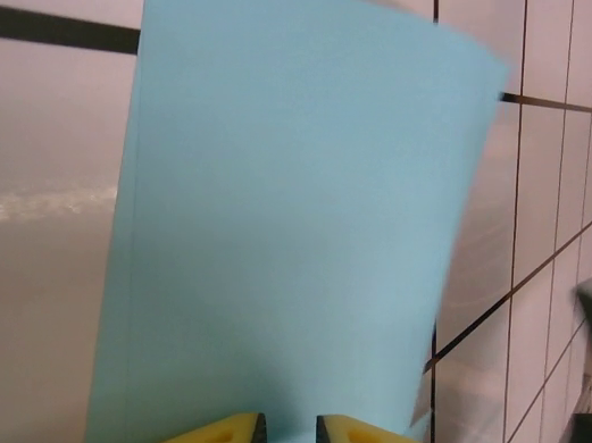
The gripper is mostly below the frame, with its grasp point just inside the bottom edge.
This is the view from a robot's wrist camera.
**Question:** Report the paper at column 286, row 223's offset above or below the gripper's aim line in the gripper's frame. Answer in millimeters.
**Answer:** up 37 millimeters

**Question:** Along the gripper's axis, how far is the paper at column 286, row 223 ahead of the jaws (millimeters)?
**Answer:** about 27 millimeters

